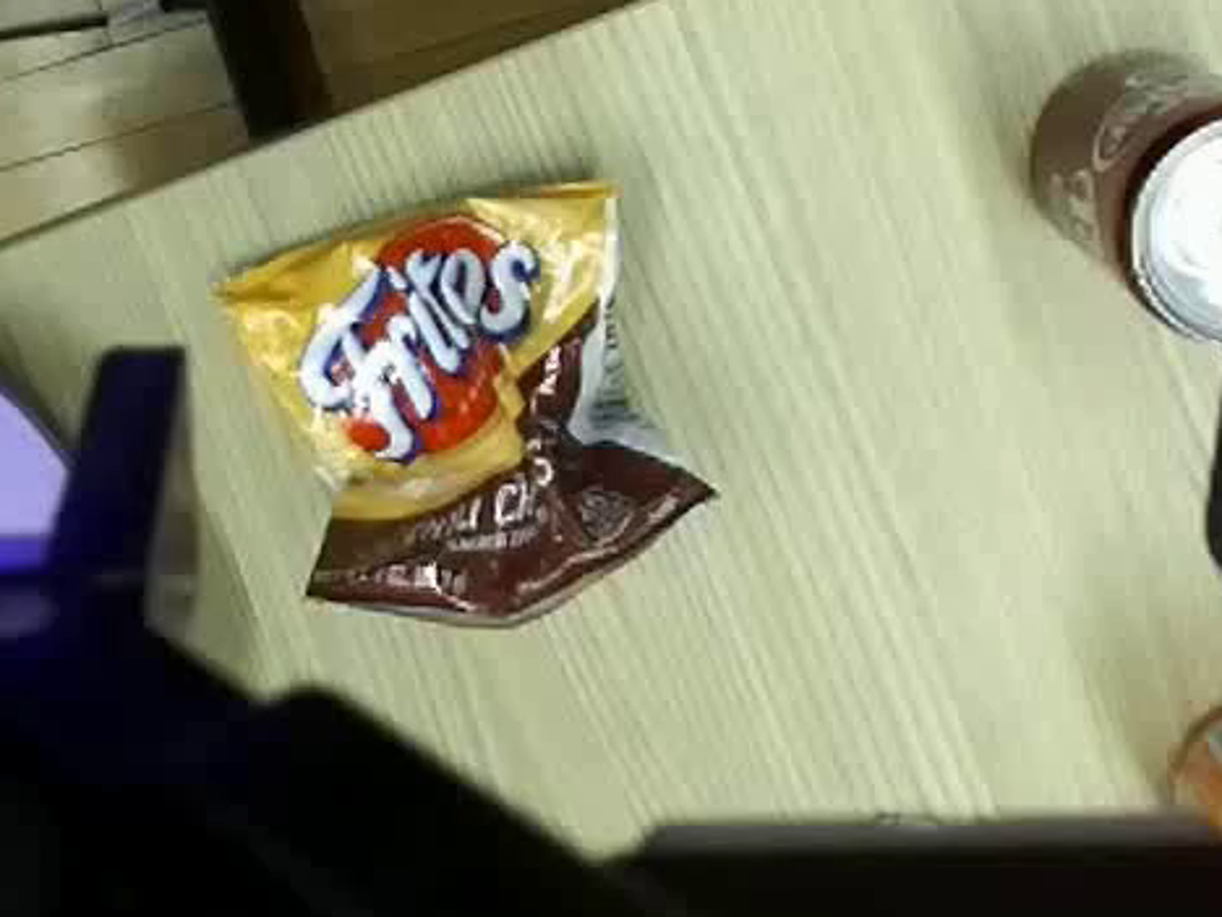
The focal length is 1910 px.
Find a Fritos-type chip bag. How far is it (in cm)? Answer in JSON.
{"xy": [429, 346], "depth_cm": 53.9}
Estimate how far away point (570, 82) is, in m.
0.542
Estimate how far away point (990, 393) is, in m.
0.542
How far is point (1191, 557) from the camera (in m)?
0.543
